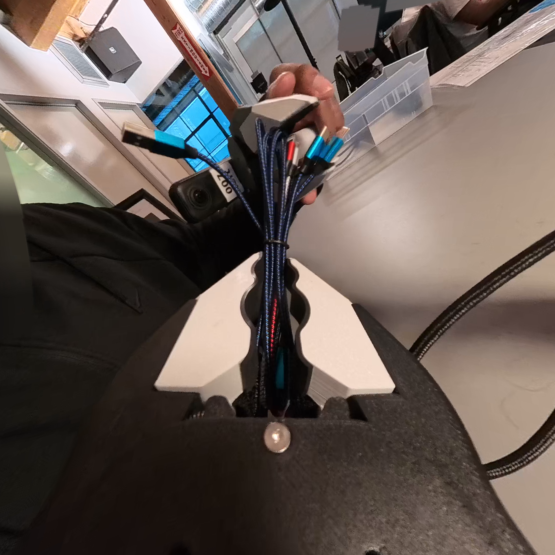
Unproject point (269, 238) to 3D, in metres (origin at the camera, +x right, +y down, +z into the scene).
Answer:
(-0.005, -0.023, 0.138)

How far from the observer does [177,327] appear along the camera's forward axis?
83mm

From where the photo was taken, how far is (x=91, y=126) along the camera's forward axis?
2.567 metres

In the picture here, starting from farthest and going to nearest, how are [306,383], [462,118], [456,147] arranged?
[462,118]
[456,147]
[306,383]

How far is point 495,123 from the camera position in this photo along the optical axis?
1.069ft

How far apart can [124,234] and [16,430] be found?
0.245 metres

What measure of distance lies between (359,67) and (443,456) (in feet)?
15.350

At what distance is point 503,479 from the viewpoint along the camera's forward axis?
115 mm

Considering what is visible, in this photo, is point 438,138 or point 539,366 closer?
point 539,366

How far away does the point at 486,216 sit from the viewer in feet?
0.749

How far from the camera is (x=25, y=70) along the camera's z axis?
6.918 feet

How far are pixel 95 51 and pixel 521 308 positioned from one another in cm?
477.8

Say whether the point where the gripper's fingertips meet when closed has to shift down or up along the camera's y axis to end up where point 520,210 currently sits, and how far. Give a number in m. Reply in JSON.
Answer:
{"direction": "up", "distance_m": 0.047}

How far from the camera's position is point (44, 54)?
2412mm

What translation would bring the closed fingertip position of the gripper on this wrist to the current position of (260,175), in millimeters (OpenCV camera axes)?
(-17, -93, 88)

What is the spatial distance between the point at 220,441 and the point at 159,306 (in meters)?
0.284

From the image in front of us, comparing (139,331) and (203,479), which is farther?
(139,331)

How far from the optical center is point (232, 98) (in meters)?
2.506

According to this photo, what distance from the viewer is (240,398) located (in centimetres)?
11.7

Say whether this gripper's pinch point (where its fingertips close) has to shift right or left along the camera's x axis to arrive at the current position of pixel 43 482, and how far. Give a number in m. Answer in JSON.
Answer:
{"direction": "left", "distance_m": 0.160}

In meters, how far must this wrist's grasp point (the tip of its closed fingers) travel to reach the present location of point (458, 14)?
2.483

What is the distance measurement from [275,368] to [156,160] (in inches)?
155.86

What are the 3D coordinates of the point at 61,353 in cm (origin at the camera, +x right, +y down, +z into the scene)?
(-19.3, 6.8, 20.7)

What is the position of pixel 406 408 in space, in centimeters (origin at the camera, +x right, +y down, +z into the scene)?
(3.4, 3.4, 6.1)

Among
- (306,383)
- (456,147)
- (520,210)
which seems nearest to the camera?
(306,383)

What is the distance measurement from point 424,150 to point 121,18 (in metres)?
4.811

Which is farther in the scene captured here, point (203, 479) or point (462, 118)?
point (462, 118)
